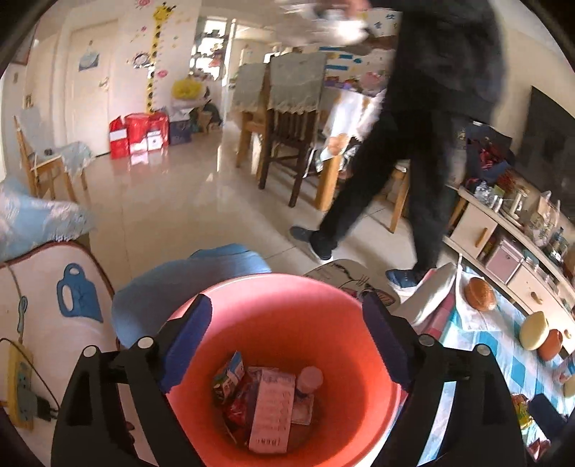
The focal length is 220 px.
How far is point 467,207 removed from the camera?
40.63 inches

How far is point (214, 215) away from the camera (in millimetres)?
1229

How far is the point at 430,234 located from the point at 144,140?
276.6cm

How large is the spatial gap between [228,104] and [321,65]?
2.692 m

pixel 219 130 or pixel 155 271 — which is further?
pixel 219 130

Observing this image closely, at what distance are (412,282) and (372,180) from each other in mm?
502

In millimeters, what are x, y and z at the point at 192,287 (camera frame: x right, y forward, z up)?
(-119, 249, -61)

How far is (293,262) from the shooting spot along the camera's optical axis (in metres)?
1.005

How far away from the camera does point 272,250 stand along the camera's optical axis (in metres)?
1.055

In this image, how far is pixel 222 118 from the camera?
2.920 metres

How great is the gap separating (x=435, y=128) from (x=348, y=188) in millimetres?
429

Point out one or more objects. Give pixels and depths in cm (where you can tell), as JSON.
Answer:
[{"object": "small carton", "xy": [228, 377], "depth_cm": 25.0}, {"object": "pink-red bucket", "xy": [363, 363], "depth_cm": 19.9}, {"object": "blue stool", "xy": [187, 284], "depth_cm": 24.9}, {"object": "white milk carton", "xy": [271, 413], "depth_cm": 22.1}, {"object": "small bottle", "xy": [309, 379]}]

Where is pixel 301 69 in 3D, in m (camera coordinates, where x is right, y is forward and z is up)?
(0.064, 0.873, 0.839)

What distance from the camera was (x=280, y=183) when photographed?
1676 mm

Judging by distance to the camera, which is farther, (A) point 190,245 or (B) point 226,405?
(A) point 190,245

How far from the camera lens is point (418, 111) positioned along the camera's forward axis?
0.530 m

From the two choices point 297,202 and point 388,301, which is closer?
point 388,301

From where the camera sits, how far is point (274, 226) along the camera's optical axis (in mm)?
1215
